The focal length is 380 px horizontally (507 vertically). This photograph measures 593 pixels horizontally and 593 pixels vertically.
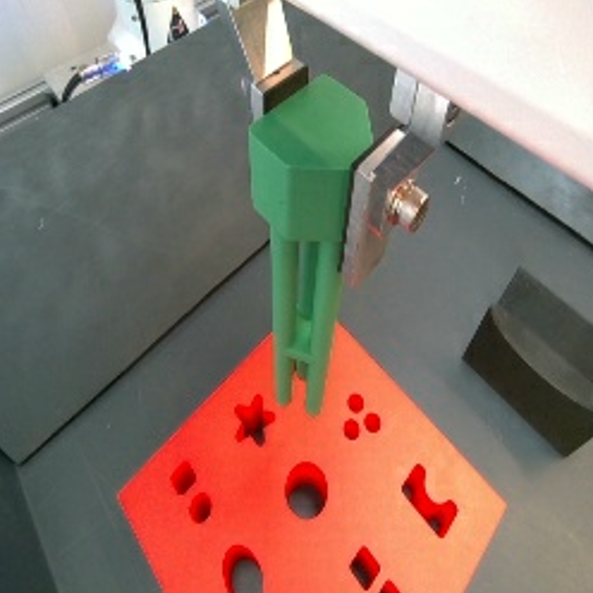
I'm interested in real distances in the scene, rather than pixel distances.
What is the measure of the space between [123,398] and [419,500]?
0.31m

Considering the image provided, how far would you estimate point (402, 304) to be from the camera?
454 millimetres

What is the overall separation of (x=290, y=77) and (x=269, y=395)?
0.25 m

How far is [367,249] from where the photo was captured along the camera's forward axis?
0.13 m

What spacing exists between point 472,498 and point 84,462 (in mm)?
362

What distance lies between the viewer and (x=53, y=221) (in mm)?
368

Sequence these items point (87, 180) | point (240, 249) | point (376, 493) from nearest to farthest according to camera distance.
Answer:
point (376, 493) → point (87, 180) → point (240, 249)

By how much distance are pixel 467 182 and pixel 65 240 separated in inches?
20.62

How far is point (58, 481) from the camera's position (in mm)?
361

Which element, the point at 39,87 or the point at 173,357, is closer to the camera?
the point at 173,357

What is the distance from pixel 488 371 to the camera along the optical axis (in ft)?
1.30

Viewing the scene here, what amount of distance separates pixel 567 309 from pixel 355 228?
394 mm

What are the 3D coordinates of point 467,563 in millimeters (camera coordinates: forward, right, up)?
(286, 131, -154)

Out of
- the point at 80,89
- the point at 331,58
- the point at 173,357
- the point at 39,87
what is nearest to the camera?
the point at 173,357

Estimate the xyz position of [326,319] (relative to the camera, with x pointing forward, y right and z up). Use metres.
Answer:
(0.173, 0.014, -0.008)

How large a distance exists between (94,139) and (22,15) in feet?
1.54

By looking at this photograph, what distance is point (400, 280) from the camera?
1.543ft

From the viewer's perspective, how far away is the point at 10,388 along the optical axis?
356 millimetres

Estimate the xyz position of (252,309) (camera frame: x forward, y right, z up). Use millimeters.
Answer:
(451, -53, -12)

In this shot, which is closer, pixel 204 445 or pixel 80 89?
pixel 204 445

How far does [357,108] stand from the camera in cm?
13.8

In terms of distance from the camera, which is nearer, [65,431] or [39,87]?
[65,431]

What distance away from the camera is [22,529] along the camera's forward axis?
1.073ft
